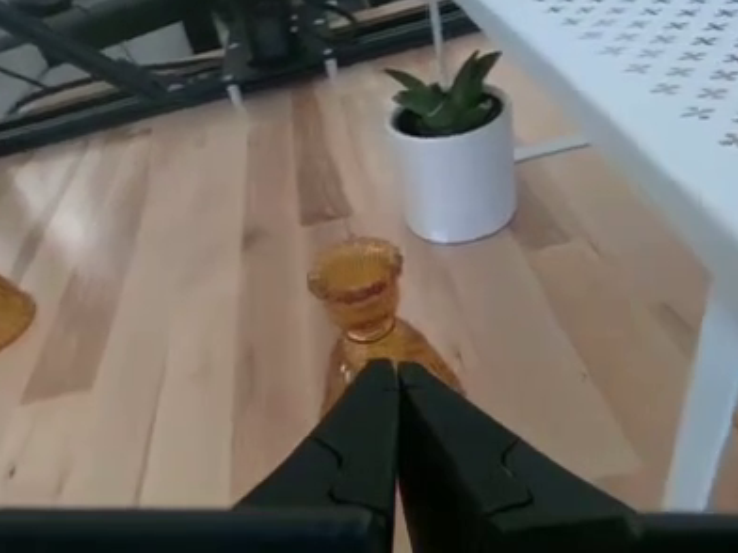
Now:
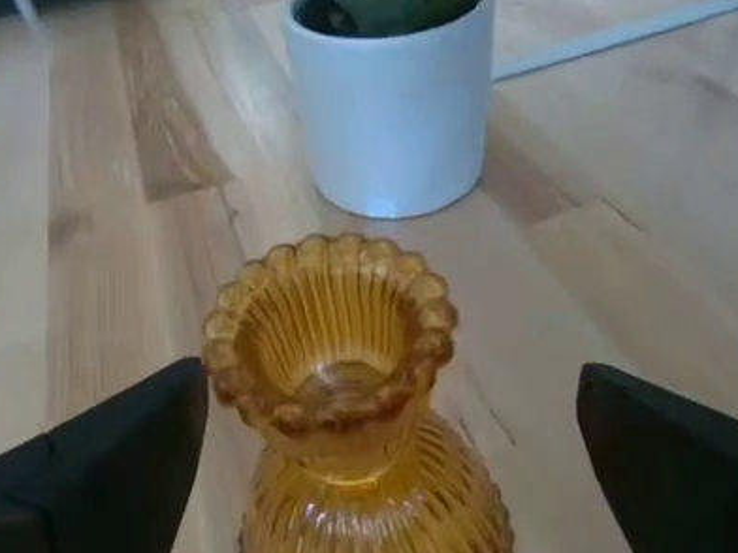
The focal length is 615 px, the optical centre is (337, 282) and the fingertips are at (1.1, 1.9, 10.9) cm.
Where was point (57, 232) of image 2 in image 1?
[247, 240]
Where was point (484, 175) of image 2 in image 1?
[513, 220]
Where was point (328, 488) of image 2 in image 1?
[352, 342]
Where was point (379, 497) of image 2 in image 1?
[378, 348]
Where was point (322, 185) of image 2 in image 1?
[408, 220]
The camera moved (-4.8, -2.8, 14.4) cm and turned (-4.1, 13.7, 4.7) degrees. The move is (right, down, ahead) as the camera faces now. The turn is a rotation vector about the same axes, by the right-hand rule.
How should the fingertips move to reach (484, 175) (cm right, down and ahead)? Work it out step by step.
Match in image 1: (513, 220)
Lens distortion: small
Without the rotation = (513, 220) rotated by (4.1, -13.7, -4.7) degrees = (355, 170)
Shift in x = 355 - 484 = -129 px
Pixels from centre = 355 - 337 = 18 px
Depth = (focal length * move right - pixels from centre * move ahead) / shift = (615 * (-4.8) - 18 * 14.4) / (-129) = (-2952 - 259.2) / (-129) = -3211.2 / (-129) = 24.9 cm
Right of the camera = (x - centre x) * depth / focal length = (484 - 337) * 24.9 / 615 = 6.0 cm
Down from the camera = (y - centre y) * depth / focal length = (175 - 282) * 24.9 / 615 = -4.3 cm
Offset = (right, down, depth) - fingertips = (6.0, -4.3, 24.9) - (1.1, 1.9, 10.9) = (4.9, -6.2, 14.0) cm
Between the fingers? no
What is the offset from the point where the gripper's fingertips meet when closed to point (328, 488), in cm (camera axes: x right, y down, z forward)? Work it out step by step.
Match in image 1: (352, 342)
Lens distortion: small
Without the rotation = (352, 342) rotated by (4.1, -13.7, -4.7) degrees = (206, 303)
Shift in y = 303 - 488 = -185 px
Pixels from centre = 303 - 282 = 21 px
Depth = (focal length * move down - pixels from centre * move ahead) / shift = (615 * (-2.8) - 21 * 14.4) / (-185) = (-1722 - 302.4) / (-185) = -2024.4 / (-185) = 10.9 cm
Right of the camera = (x - centre x) * depth / focal length = (328 - 337) * 10.9 / 615 = -0.2 cm
Down from the camera = (y - centre y) * depth / focal length = (488 - 282) * 10.9 / 615 = 3.7 cm
Offset = (right, down, depth) - fingertips = (-0.2, 3.7, 10.9) - (1.1, 1.9, 10.9) = (-1.3, 1.8, 0.0) cm
Between the fingers? maybe
